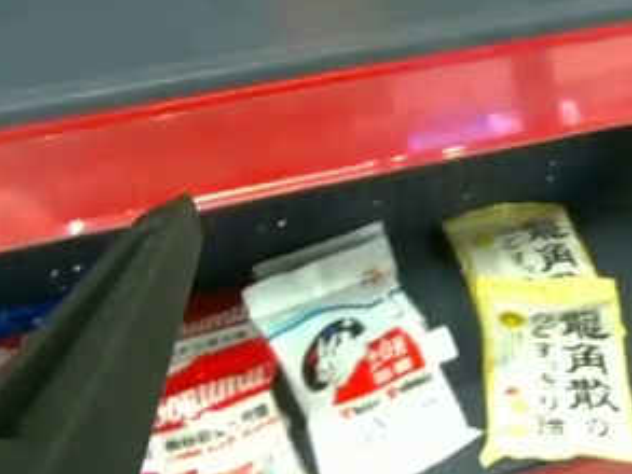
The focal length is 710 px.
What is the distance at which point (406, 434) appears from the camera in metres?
0.575

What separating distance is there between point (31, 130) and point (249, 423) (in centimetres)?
37.5

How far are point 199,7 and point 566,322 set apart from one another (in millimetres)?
467

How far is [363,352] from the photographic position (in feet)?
2.000

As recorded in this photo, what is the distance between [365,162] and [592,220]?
1.782 ft

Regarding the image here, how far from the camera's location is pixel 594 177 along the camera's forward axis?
2.453ft

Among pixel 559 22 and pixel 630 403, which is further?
pixel 630 403

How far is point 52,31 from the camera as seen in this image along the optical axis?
0.961 feet

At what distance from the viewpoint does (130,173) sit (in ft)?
0.865

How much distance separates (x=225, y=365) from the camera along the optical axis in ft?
2.040

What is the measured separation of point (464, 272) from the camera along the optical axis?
70.0 cm

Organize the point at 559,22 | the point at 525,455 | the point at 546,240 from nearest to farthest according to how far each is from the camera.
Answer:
1. the point at 559,22
2. the point at 525,455
3. the point at 546,240

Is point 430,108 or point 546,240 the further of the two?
point 546,240

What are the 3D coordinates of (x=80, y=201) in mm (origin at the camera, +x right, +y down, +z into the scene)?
(-81, -12, 266)

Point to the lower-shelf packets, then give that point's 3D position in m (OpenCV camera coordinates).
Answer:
(361, 373), at (0.040, 0.117, 0.599)

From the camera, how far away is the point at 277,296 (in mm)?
644

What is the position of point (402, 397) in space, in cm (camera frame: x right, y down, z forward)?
(7.4, 13.6, 58.8)

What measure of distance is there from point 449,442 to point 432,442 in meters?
0.015
